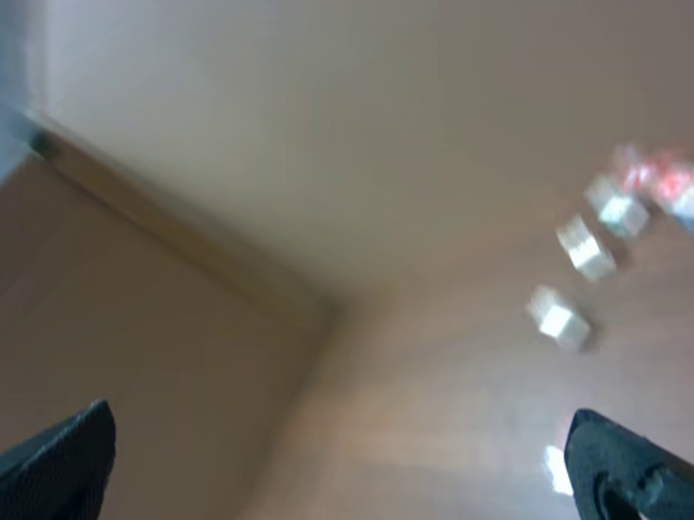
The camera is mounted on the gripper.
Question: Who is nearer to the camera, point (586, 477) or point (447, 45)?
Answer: Between point (586, 477) and point (447, 45), the one that comes first in depth is point (586, 477).

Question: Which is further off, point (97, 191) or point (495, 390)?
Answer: Of the pair point (97, 191) and point (495, 390), the one farther out is point (97, 191).

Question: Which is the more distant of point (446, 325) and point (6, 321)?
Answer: Of the two, point (446, 325) and point (6, 321), the farther is point (6, 321).

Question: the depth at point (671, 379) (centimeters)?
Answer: Looking through the camera, point (671, 379) is about 36.4 centimetres away.

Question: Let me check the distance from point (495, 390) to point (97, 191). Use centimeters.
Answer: The straight-line distance between point (495, 390) and point (97, 191) is 86.5 centimetres.

